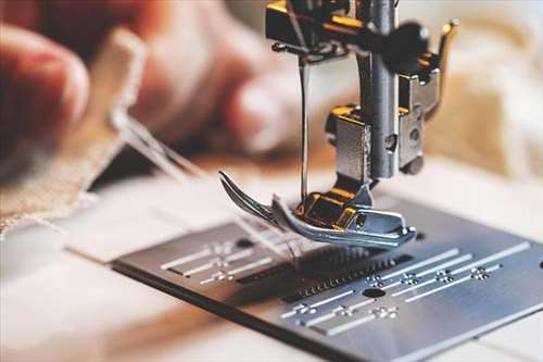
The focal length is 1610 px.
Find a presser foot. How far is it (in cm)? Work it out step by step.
Pixel: (328, 217)
Endpoints: (230, 198), (415, 235)
Apparent span = √((415 − 230)² + (235 − 198)²) = 189 px
Actual span ≈ 3.2 cm
Depth = focal length × actual span ÷ apparent span = 1610 × 3.2 ÷ 189 = 27.3 cm
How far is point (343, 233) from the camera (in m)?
0.27
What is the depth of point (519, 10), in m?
0.39
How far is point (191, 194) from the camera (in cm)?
33.0
